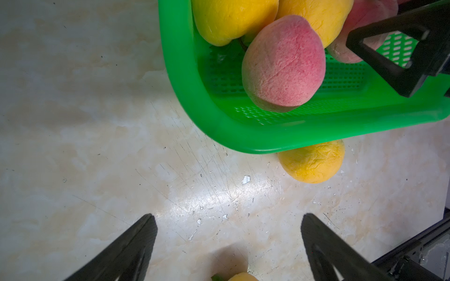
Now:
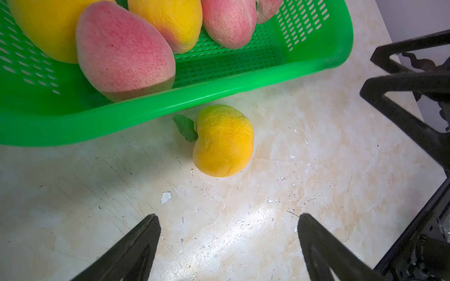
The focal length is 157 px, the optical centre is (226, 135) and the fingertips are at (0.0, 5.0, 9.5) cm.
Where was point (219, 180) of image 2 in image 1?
[285, 177]
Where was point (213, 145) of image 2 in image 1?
[319, 162]
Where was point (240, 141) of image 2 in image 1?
[337, 164]
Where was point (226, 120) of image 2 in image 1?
[334, 144]
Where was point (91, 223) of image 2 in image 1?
[193, 185]
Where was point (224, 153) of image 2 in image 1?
[324, 171]
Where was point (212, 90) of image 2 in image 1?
[346, 130]
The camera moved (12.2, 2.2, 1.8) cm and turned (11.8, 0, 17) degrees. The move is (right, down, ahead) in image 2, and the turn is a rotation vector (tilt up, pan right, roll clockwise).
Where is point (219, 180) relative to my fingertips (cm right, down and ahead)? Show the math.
In image 1: (285, 177)
Lens distortion: small
Corrected for the turn = (285, 177) rotated by (-11.8, 0, -17) degrees = (304, 192)
Parallax in x = 304 - 219 = 85 px
Pixels from centre = 304 - 226 = 78 px
Depth = (focal length * move right - pixels from centre * move ahead) / parallax = (157 * 12.2 - 78 * 1.8) / 85 = (1915.4 - 140.4) / 85 = 1775 / 85 = 20.9 cm
Right of the camera: about -0.9 cm
Down from the camera: about 5.6 cm
Offset = (right, down, depth) - fingertips = (-0.9, 5.6, 20.9) - (0.0, 5.0, 9.5) = (-0.9, 0.6, 11.4) cm
Between the fingers? no
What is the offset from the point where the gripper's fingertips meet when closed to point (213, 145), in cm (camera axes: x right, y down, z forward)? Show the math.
In image 1: (319, 162)
Lens distortion: small
Corrected for the turn = (319, 162) rotated by (-11.8, 0, -17) degrees = (332, 166)
Parallax in x = 332 - 213 = 119 px
Pixels from centre = 332 - 226 = 106 px
Depth = (focal length * move right - pixels from centre * move ahead) / parallax = (157 * 12.2 - 106 * 1.8) / 119 = (1915.4 - 190.8) / 119 = 1724.6 / 119 = 14.5 cm
Right of the camera = (x - centre x) * depth / focal length = (213 - 226) * 14.5 / 157 = -1.2 cm
Down from the camera = (y - centre y) * depth / focal length = (145 - 135) * 14.5 / 157 = 0.9 cm
Offset = (right, down, depth) - fingertips = (-1.2, 0.9, 14.5) - (0.0, 5.0, 9.5) = (-1.2, -4.1, 5.0) cm
Between the fingers? no
